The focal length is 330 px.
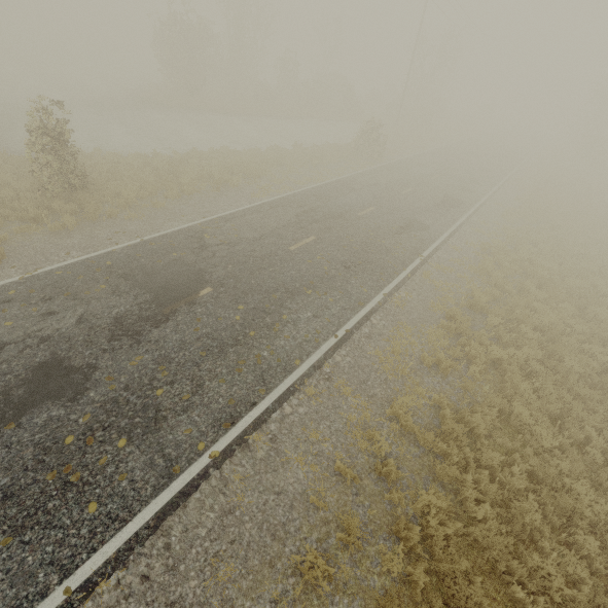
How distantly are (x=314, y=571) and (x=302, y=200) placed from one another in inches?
556

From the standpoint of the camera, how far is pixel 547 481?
6.69 meters

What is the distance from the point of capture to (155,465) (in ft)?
18.8

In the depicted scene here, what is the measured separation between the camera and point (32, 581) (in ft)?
14.5

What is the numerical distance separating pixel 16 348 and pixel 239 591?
637 centimetres

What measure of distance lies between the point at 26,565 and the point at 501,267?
1555cm

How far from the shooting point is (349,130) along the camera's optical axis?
3373cm

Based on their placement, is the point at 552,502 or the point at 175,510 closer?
the point at 175,510

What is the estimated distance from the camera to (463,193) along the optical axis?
68.1 ft

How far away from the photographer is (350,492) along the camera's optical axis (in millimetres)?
6020

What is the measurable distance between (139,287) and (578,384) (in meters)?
12.2

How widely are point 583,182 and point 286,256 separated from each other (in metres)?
32.4

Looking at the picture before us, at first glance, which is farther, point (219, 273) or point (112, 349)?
point (219, 273)

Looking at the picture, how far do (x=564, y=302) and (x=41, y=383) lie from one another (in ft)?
53.2

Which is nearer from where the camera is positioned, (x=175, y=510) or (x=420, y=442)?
(x=175, y=510)

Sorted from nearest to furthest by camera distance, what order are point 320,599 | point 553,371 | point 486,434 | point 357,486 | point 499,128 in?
1. point 320,599
2. point 357,486
3. point 486,434
4. point 553,371
5. point 499,128

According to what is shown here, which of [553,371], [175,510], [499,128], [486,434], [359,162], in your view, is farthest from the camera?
[499,128]

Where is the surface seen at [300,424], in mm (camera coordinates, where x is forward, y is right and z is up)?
(6920, -57, -2516)

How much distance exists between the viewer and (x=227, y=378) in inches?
287

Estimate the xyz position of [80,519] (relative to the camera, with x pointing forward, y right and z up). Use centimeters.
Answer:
(500, -330, -318)

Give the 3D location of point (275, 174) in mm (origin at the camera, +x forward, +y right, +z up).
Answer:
(18646, -1612, 7358)

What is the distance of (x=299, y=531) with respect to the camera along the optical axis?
5438 millimetres

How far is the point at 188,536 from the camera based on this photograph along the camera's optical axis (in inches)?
204
